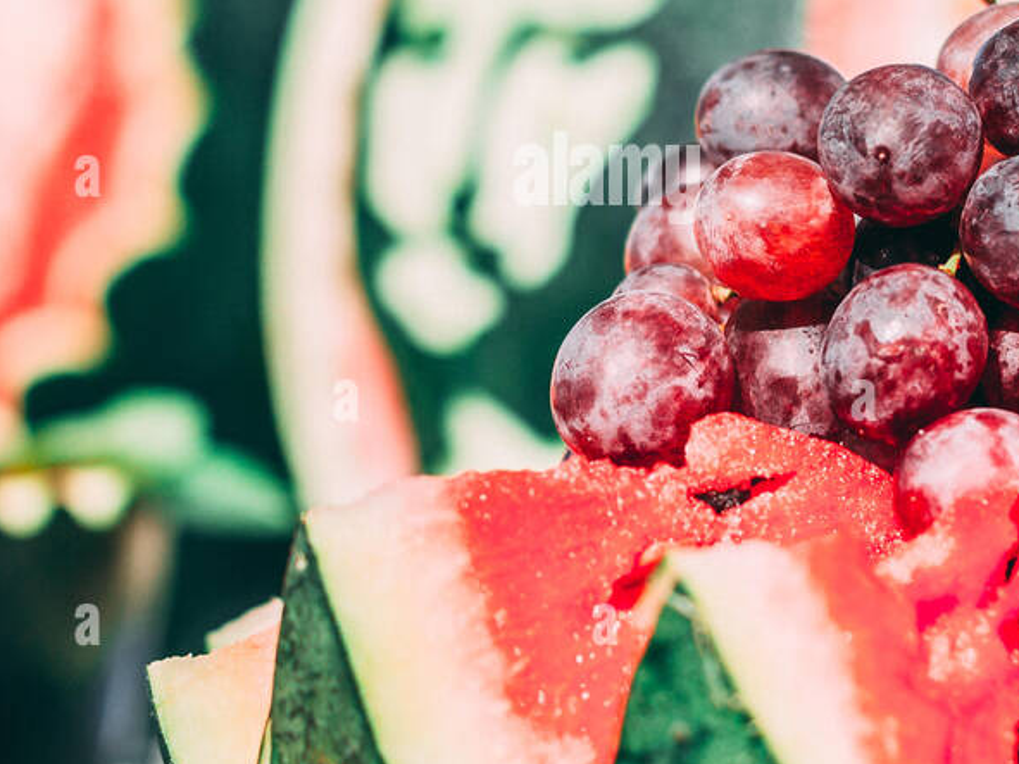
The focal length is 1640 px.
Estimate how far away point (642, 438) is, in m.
0.213
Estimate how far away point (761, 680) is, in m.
0.183
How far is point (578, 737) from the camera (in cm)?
19.7
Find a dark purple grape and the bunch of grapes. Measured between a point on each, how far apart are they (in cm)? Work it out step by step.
Dark purple grape: at (638, 376), depth ≈ 21.2 cm
Bunch of grapes: at (1016, 238), depth ≈ 20.2 cm
Difference in the image plane ≈ 5.0 cm
Depth difference = 21.2 − 20.2 = 1.0 cm
Distance = √(difference in the image plane² + depth difference²) = √(5.0² + 1.0²) = 5.1 cm
